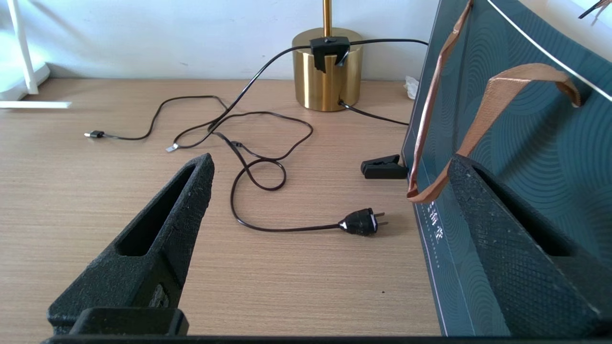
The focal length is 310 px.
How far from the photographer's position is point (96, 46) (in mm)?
608

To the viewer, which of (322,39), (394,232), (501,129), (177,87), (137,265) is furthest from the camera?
(177,87)

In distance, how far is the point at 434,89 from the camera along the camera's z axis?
0.264 metres

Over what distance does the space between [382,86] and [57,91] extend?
65.4 centimetres

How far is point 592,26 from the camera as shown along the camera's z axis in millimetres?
251

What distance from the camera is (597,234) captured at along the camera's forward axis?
0.132m

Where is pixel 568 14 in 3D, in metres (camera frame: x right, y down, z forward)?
(0.218, -0.133, 0.255)

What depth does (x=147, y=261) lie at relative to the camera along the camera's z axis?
7.2 centimetres

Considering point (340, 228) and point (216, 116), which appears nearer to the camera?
point (340, 228)

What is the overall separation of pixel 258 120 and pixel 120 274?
1.609 ft

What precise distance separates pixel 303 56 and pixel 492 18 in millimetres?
319

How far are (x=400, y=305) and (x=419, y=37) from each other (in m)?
0.473

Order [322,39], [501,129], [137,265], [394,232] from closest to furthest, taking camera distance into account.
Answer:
[137,265] → [501,129] → [394,232] → [322,39]

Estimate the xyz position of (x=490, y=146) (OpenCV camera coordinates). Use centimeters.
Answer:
(12.8, -1.9, 21.4)

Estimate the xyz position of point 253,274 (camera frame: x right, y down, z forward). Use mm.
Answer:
(-60, 113, 342)

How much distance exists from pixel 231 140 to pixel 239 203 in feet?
0.447

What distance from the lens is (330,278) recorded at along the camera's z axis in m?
0.337

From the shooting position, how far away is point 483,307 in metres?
0.229

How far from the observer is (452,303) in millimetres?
278

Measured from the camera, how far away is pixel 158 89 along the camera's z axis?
2.036 ft

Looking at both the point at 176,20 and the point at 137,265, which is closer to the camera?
the point at 137,265

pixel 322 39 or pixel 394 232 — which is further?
pixel 322 39

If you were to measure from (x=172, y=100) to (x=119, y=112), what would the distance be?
0.096m
